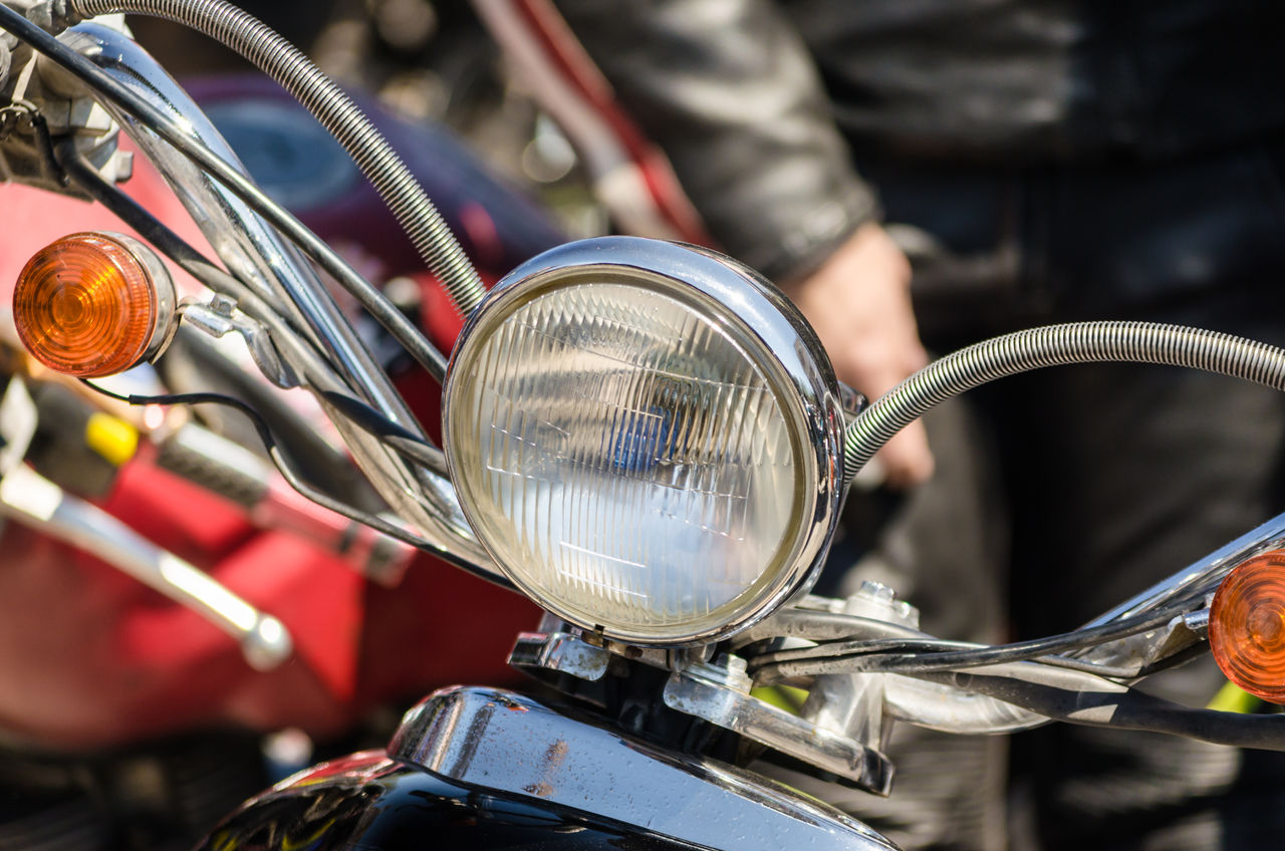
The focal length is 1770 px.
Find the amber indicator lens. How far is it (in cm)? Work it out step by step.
Location: (85, 306)
Edge pixels: (37, 252), (138, 361)
Apparent span = sqrt((138 - 37)^2 + (361 - 252)^2) = 149 px
True span: about 6.8 cm
Distance = focal length * true span / apparent span = 1770 * 6.8 / 149 = 80.8 cm
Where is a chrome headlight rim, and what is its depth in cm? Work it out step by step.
Location: (755, 341)
Edge pixels: (581, 241), (816, 576)
Apparent span = sqrt((816 - 581)^2 + (576 - 241)^2) = 409 px
True span: about 16.8 cm
Distance = focal length * true span / apparent span = 1770 * 16.8 / 409 = 72.7 cm
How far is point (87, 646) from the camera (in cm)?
116.8
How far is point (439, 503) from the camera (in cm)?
85.8
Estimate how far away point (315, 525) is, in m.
1.15
